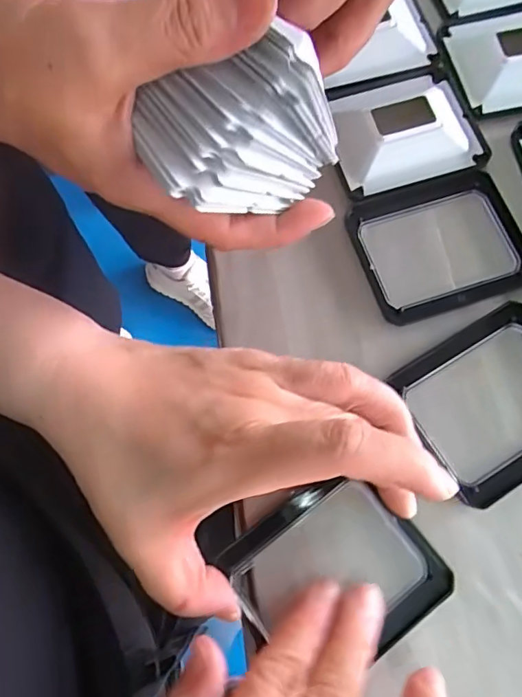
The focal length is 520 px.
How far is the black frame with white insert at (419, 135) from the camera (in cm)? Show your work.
Opposite edges: (339, 165), (476, 126)
Real span ≈ 7.7 cm
Apparent span = √((476 − 339)² + (165 − 126)²) = 142 px
Distance from the camera = focal length × real span / apparent span = 520 × 7.7 / 142 = 28.2 cm
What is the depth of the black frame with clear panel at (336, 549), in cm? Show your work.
Opposite edges: (257, 645), (398, 517)
Real span ≈ 8.0 cm
Apparent span = √((398 − 257)² + (645 − 517)²) = 190 px
Distance from the camera = focal length × real span / apparent span = 520 × 8.0 / 190 = 21.9 cm
